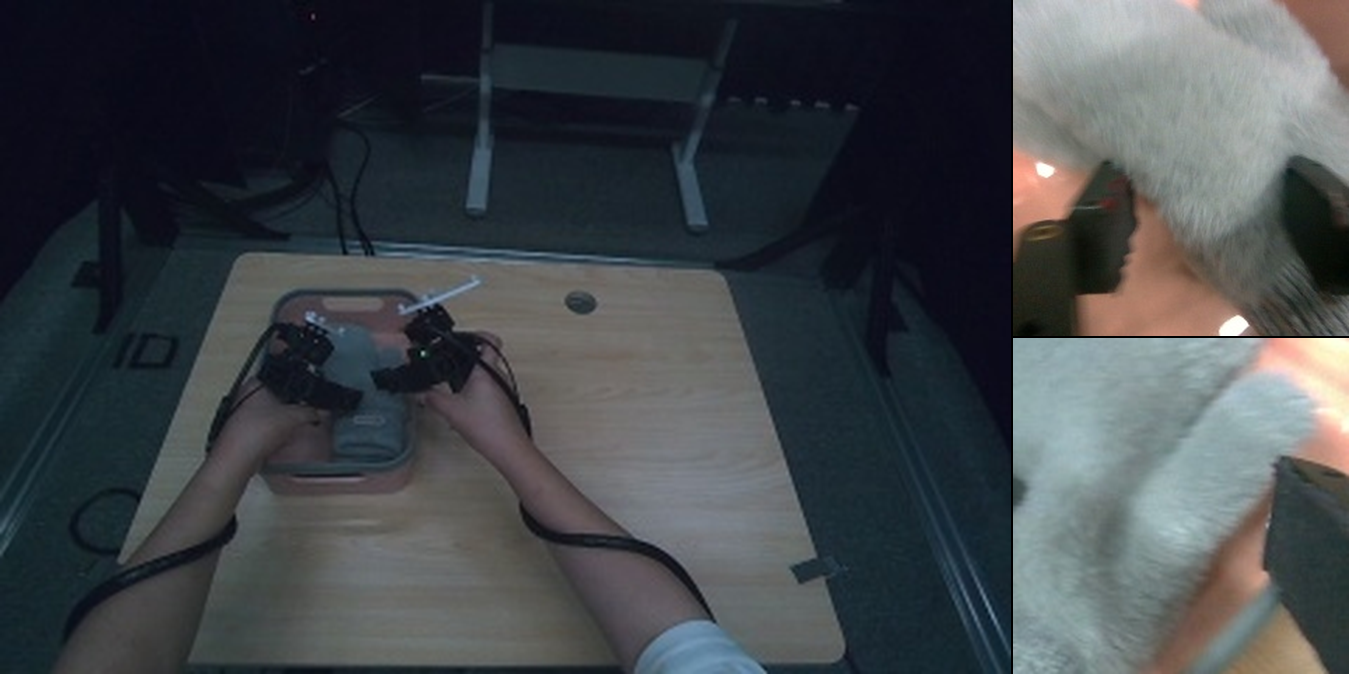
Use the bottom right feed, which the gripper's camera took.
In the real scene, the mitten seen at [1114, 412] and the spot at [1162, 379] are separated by 0.019 m, point to point.
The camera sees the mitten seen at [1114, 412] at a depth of 0.158 m.
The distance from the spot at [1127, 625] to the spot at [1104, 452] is 0.048 m.
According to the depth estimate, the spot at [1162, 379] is 0.165 m from the camera.
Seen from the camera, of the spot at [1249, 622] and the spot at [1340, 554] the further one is the spot at [1249, 622].
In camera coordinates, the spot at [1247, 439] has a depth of 0.170 m.
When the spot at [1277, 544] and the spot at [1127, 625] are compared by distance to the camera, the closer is the spot at [1277, 544].
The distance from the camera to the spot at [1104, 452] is 0.154 m.
